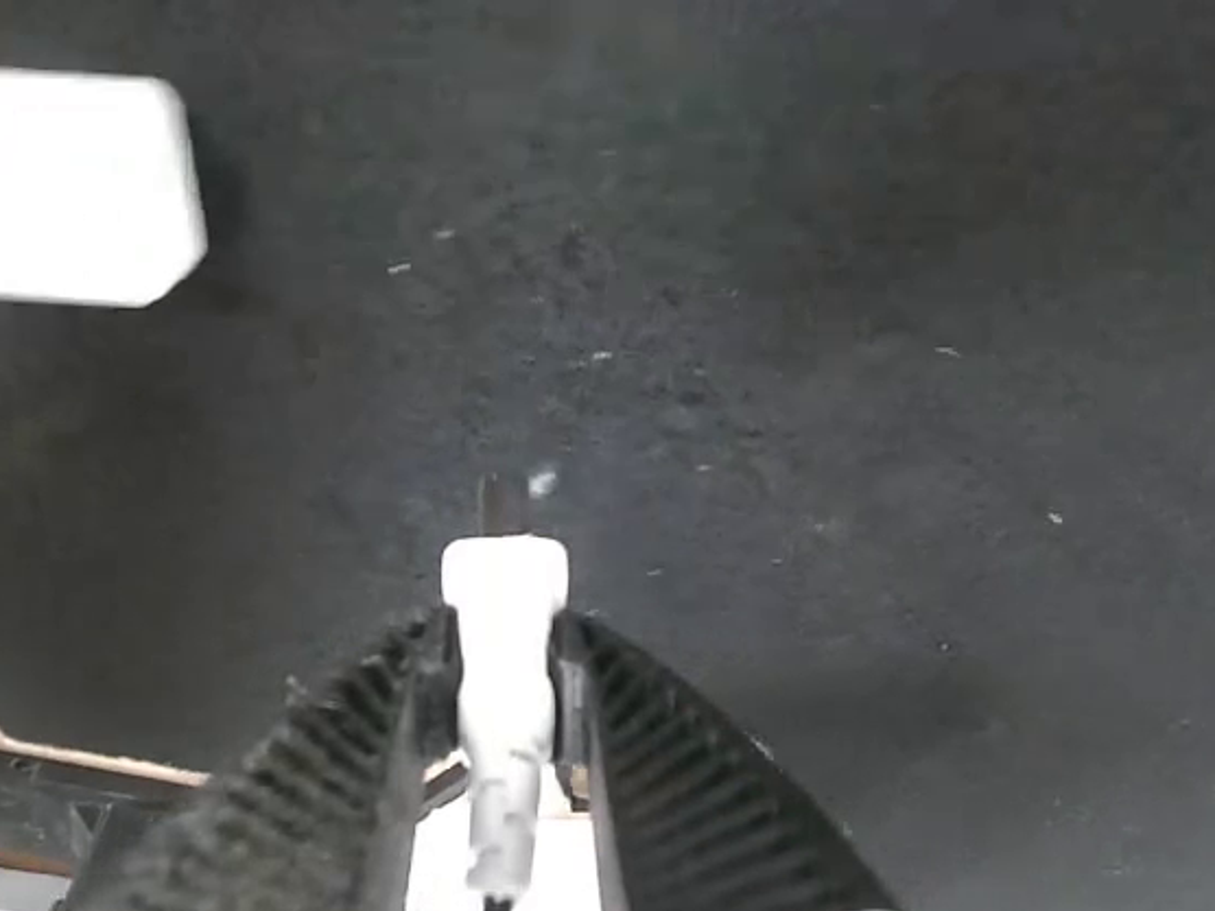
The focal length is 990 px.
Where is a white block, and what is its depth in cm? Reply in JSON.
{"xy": [27, 186], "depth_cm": 14.8}
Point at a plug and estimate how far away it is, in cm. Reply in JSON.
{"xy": [508, 573], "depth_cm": 13.0}
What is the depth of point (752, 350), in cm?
17.4
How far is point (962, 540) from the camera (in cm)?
19.6
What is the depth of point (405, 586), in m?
0.211
